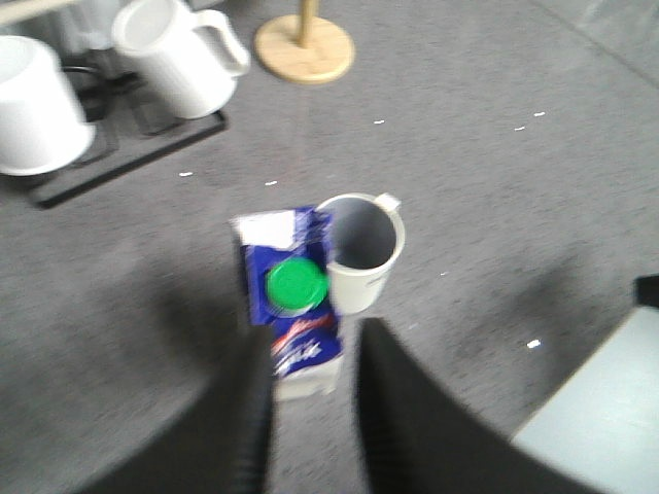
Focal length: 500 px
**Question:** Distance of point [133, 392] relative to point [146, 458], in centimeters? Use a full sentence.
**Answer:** The vector from point [146, 458] to point [133, 392] has a length of 42.1 centimetres.

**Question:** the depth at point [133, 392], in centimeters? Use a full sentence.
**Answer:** Judging by eye, point [133, 392] is 44.5 centimetres from the camera.

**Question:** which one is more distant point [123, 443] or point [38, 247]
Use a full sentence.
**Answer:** Of point [123, 443] and point [38, 247], the one farther from the camera is point [38, 247].

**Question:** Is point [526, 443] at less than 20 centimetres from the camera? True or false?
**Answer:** False.

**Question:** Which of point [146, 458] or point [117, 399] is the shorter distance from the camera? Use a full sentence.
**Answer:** Between point [146, 458] and point [117, 399], the one closer to the camera is point [146, 458].

